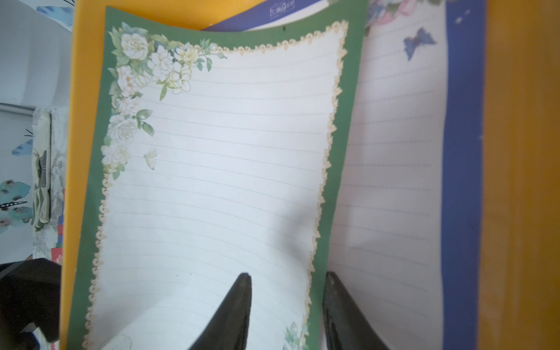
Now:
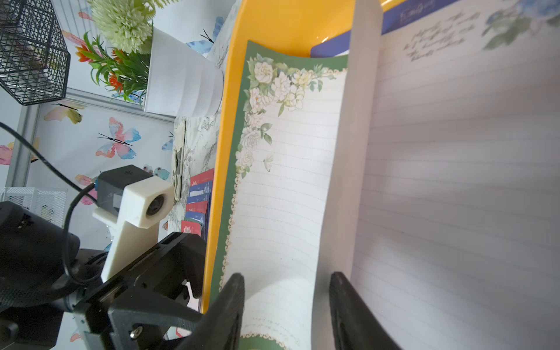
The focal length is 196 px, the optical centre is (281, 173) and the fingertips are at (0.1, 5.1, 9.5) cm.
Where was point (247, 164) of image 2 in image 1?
[120, 162]
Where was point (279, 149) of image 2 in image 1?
[164, 141]
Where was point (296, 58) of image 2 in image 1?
[178, 29]
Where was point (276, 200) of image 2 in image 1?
[167, 204]
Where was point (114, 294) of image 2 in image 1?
out of view
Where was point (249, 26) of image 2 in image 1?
out of view
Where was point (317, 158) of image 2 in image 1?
[216, 150]
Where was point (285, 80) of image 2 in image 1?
[165, 56]
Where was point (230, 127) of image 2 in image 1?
[89, 115]
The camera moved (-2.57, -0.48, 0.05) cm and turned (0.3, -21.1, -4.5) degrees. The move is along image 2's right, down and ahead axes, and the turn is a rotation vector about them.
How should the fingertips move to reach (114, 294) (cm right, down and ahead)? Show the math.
Match in image 1: out of view, so can't triangulate
Depth ≈ 14.4 cm
Right of the camera ≈ -12.3 cm
Down from the camera ≈ 8.3 cm
From the fingertips = (right, down, depth) − fingertips = (-12.3, 8.3, 14.4) − (0.1, 5.1, 9.5) = (-12.4, 3.2, 4.9) cm
Would closing now pinch that exact spot? no
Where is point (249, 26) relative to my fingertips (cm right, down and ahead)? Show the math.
Match in image 1: out of view, so can't triangulate
Depth ≈ 14.6 cm
Right of the camera ≈ -2.4 cm
Down from the camera ≈ -10.2 cm
From the fingertips = (right, down, depth) − fingertips = (-2.4, -10.2, 14.6) − (0.1, 5.1, 9.5) = (-2.5, -15.3, 5.1) cm
Would closing now pinch that exact spot? no
